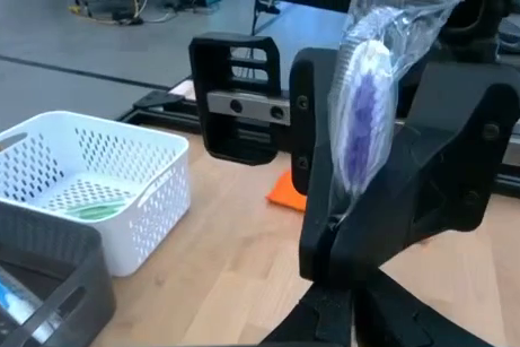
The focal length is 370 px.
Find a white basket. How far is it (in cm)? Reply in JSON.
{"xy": [78, 159], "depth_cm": 45.7}
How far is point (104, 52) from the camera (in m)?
3.104
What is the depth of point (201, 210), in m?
0.439
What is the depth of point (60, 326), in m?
0.263
